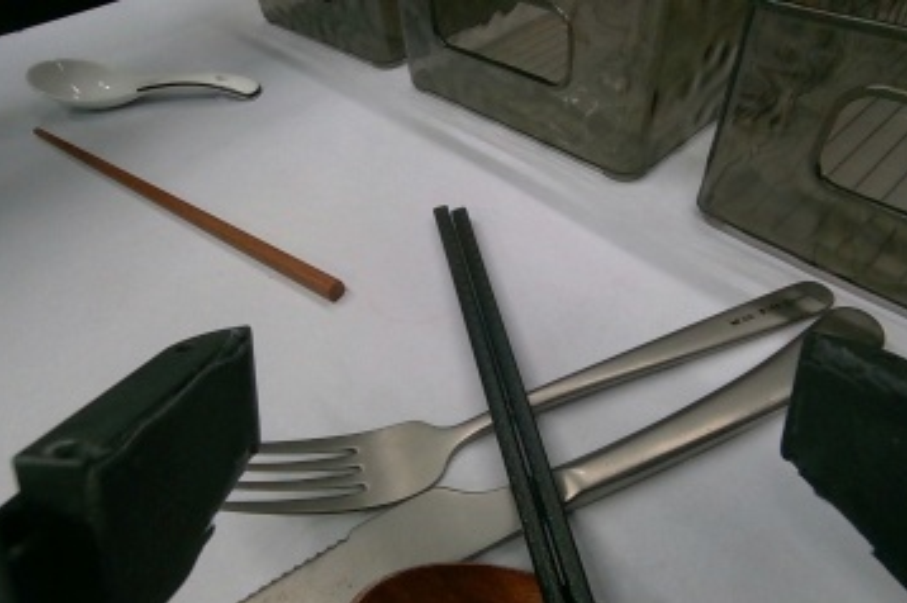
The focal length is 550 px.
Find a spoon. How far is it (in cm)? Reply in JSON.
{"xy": [487, 578], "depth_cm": 12.3}
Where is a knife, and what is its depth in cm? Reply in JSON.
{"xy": [442, 525], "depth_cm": 13.9}
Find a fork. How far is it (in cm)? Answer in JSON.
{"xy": [368, 469], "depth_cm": 15.2}
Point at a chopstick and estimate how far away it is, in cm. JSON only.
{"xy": [323, 285], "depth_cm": 19.9}
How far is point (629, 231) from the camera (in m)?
0.208
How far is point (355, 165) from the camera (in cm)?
26.0
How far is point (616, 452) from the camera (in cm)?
14.4
